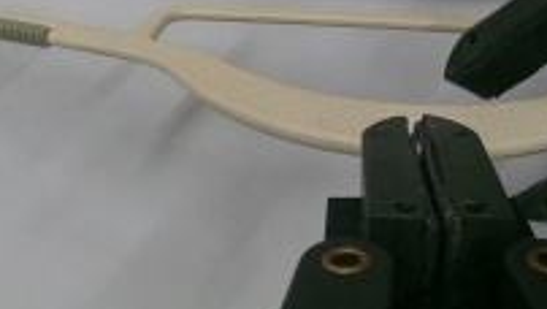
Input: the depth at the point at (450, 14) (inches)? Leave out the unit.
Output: 8.3
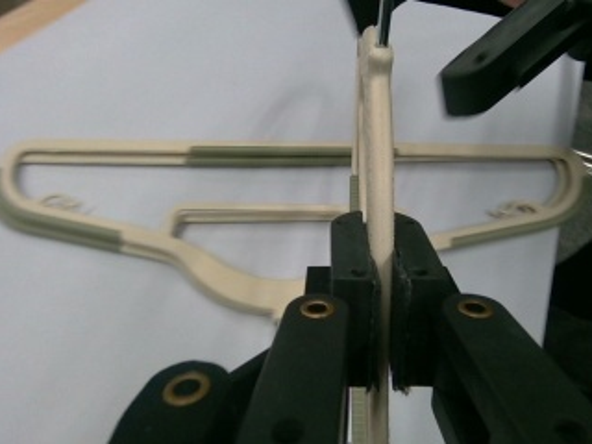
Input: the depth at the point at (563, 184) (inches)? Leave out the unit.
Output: 10.7
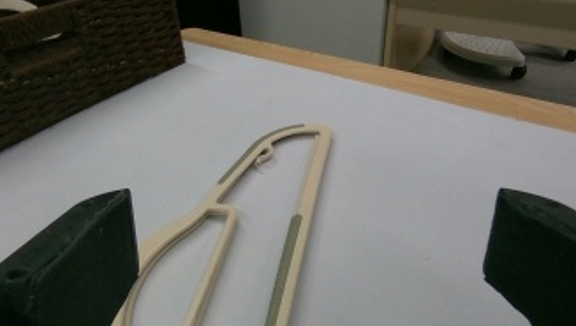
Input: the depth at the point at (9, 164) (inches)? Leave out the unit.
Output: 15.2
